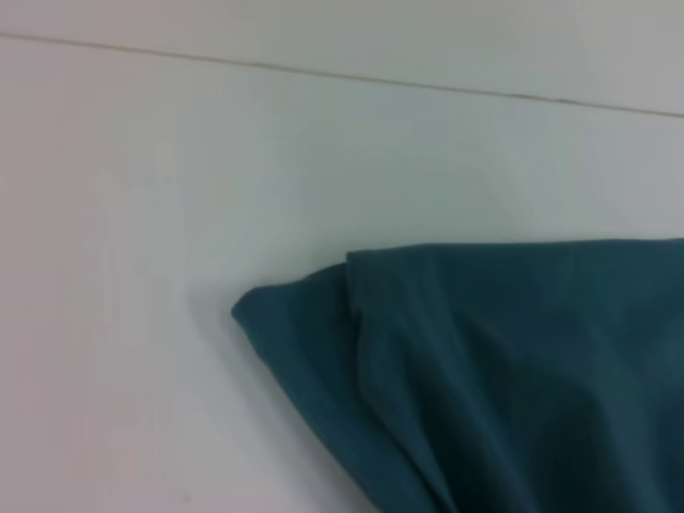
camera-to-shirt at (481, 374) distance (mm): 243
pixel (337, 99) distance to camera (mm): 300
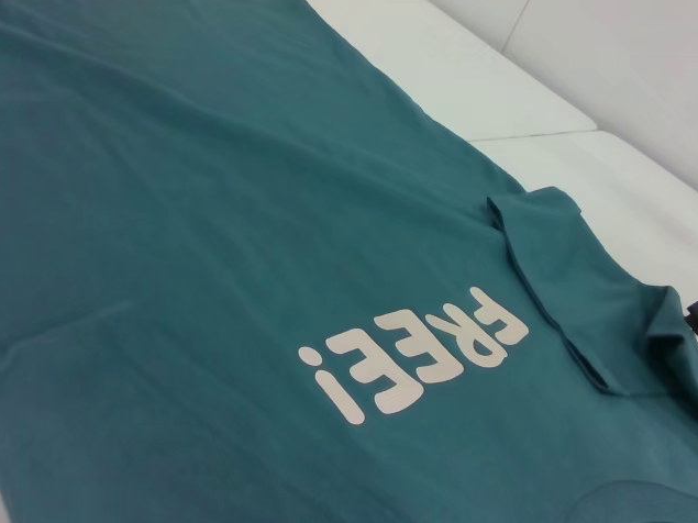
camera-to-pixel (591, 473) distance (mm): 351
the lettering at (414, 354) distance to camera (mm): 369
